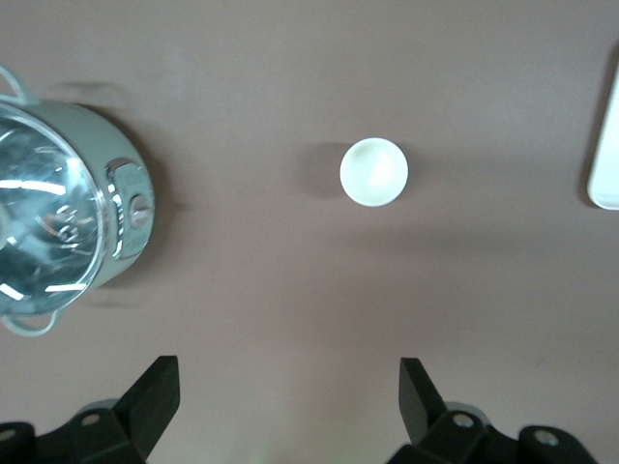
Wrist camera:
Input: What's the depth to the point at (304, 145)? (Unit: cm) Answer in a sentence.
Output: The point at (304, 145) lies at roughly 50.5 cm from the camera.
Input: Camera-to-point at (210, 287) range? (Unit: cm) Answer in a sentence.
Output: In camera coordinates, the point at (210, 287) has a depth of 56.7 cm.
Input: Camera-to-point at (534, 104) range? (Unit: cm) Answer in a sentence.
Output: The scene depth at the point at (534, 104) is 48.1 cm.
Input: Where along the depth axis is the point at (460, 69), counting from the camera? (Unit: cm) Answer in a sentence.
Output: Looking through the camera, the point at (460, 69) is about 47.3 cm away.
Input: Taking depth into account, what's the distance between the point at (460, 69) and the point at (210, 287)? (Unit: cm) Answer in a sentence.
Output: The straight-line distance between the point at (460, 69) and the point at (210, 287) is 45.9 cm.
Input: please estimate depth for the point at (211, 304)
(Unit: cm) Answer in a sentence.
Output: The scene depth at the point at (211, 304) is 57.5 cm.
